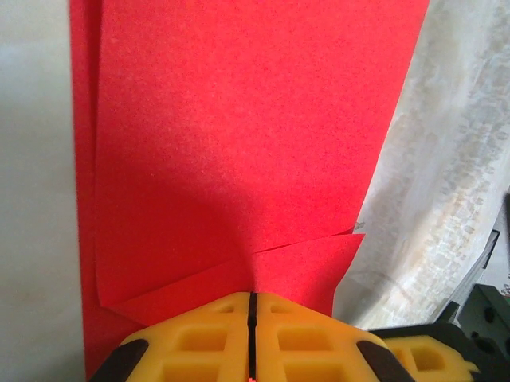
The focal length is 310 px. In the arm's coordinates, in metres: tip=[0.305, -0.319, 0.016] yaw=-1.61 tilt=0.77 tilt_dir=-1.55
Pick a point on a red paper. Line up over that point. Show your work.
Red paper: at (238, 142)
Where the gripper would land: (247, 304)
Offset right in the picture ~ -0.004 m
Offset up in the picture ~ 0.051 m
Picture right, in the arm's axes = (cos(yaw), sin(yaw)) = (cos(-1.61), sin(-1.61)) = (-0.039, -0.999)
Picture up, in the arm's axes = (-sin(yaw), cos(yaw)) = (0.999, -0.039)
Move = offset right * picture right + offset up * picture up = -0.004 * (-0.039, -0.999) + 0.051 * (0.999, -0.039) = (0.051, 0.002) m
Target = tip + move = (0.305, -0.319) + (0.051, 0.002) = (0.356, -0.317) m
Distance to move = sqrt(0.051**2 + 0.002**2) = 0.051 m
Lined up before moving (within 0.02 m)? 0.051 >= 0.02, so no
